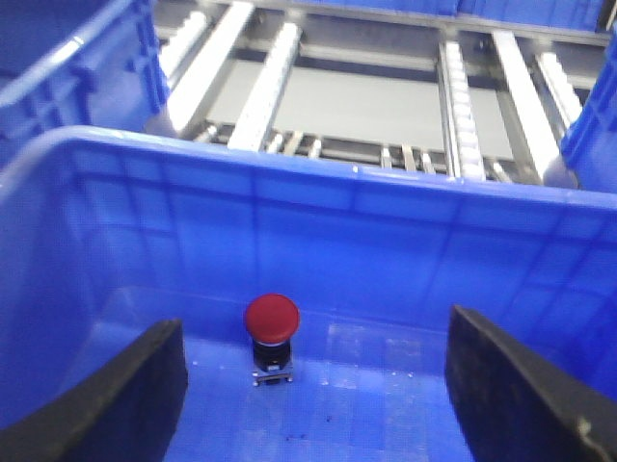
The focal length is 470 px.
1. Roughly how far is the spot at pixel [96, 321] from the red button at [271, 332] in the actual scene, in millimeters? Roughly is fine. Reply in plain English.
The spot at pixel [96, 321] and the red button at [271, 332] are 171 millimeters apart.
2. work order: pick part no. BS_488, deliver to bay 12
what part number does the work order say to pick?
BS_488
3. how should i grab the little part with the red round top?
gently, by its sides
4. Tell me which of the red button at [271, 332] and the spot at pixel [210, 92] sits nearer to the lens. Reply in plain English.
Of the red button at [271, 332] and the spot at pixel [210, 92], the camera is closer to the red button at [271, 332].
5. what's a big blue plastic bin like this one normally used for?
storing or carrying parts
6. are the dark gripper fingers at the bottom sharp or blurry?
blurry
